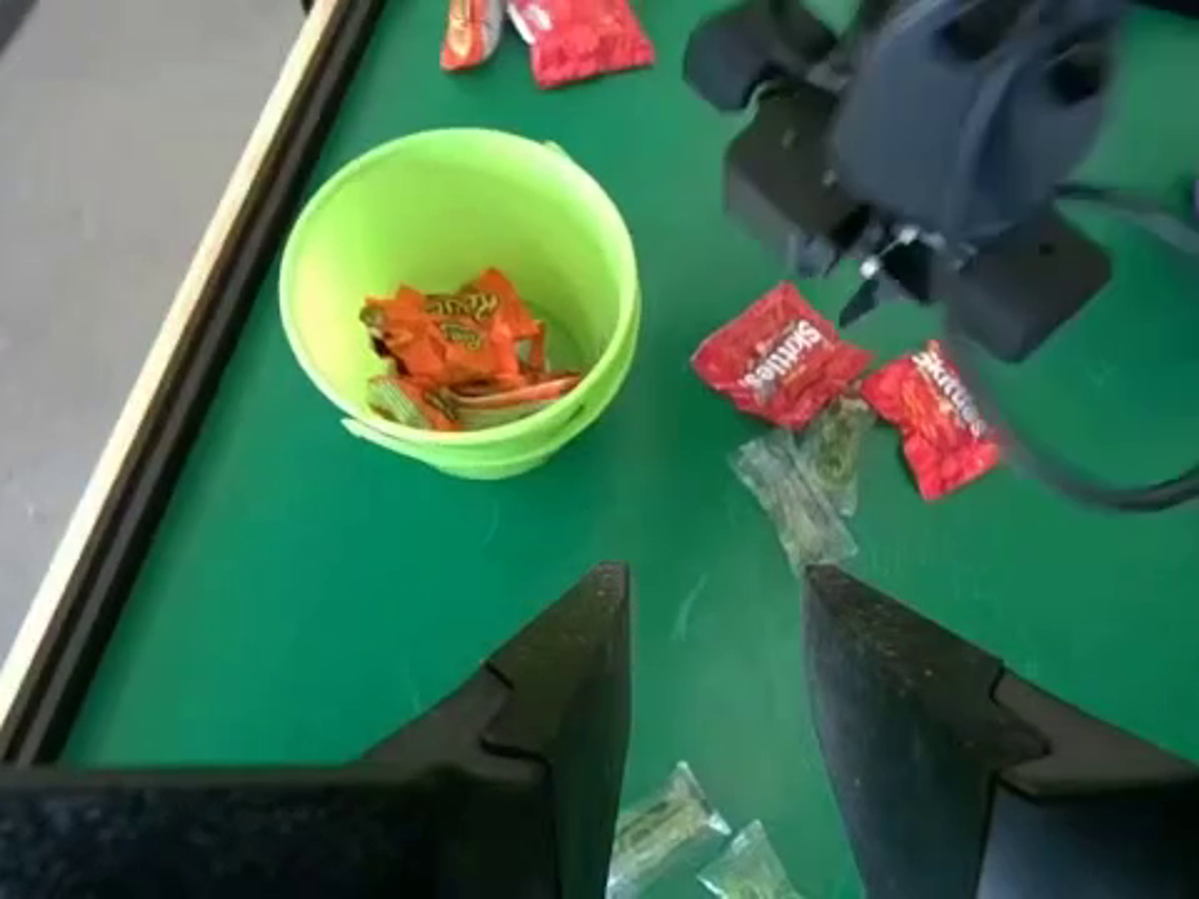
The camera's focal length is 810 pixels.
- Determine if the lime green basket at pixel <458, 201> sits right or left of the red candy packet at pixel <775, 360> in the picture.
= left
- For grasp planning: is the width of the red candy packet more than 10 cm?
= Nope
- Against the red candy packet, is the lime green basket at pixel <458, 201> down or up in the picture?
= up
